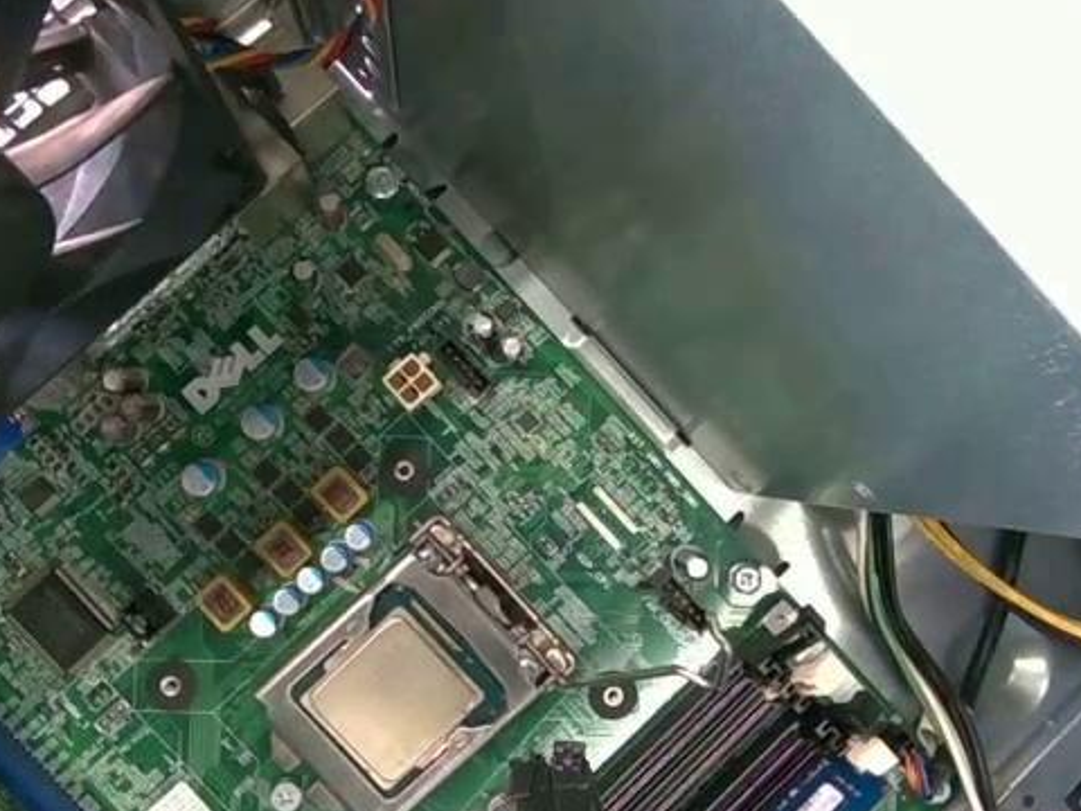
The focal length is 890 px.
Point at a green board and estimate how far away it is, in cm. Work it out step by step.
Position in the image: (539, 465)
Edges: (71, 788), (558, 342)
Span in pixels = √((558 − 71)² + (788 − 342)²) = 660 px
Physical span ≈ 15.8 cm
Distance = focal length × physical span / span in pixels = 890 × 15.8 / 660 = 21.3 cm
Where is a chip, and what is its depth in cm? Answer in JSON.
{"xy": [338, 492], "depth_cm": 21.0}
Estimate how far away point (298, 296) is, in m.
0.217
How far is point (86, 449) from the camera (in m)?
0.212
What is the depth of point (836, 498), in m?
0.172
